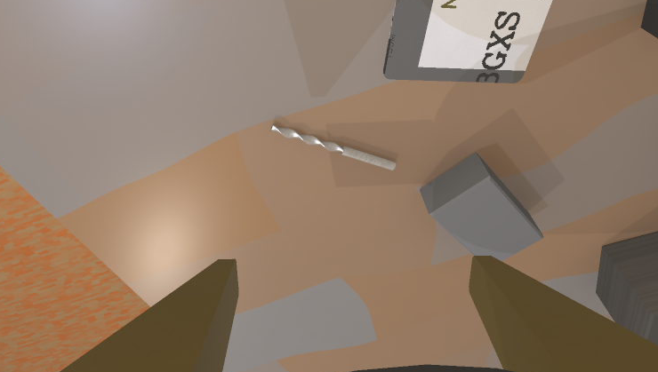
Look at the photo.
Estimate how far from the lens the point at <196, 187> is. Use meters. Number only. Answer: 0.198
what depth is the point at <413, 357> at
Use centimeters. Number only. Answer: 30.8
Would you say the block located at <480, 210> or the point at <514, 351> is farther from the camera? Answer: block located at <480, 210>
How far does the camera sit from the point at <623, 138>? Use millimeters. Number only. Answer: 205
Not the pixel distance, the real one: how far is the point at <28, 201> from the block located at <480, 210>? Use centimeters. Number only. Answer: 144.9
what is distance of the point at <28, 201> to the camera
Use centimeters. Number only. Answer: 132.7
